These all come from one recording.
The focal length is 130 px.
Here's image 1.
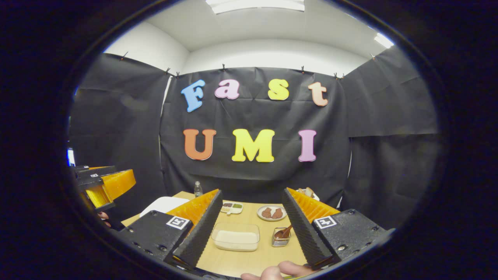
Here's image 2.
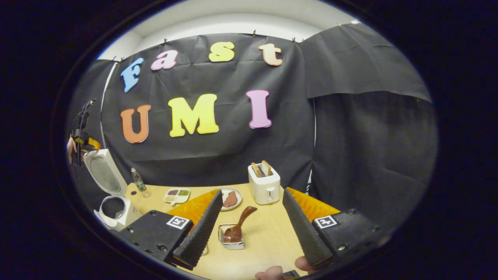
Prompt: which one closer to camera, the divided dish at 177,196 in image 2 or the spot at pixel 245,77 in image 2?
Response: The divided dish at 177,196 in image 2.

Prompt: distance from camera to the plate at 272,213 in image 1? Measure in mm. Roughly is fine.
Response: The camera is 715mm from the plate at 272,213 in image 1.

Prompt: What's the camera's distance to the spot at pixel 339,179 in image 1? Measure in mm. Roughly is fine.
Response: Estimated at 948mm.

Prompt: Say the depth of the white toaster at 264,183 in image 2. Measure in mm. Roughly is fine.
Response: 512mm or so.

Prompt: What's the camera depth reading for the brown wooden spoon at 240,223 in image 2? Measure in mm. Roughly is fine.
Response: About 313mm from the camera.

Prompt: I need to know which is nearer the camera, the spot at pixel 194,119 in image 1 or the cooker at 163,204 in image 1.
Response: The cooker at 163,204 in image 1 is in front.

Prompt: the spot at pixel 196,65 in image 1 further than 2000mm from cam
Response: nope

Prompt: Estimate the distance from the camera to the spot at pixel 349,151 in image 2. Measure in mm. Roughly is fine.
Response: That's 620mm.

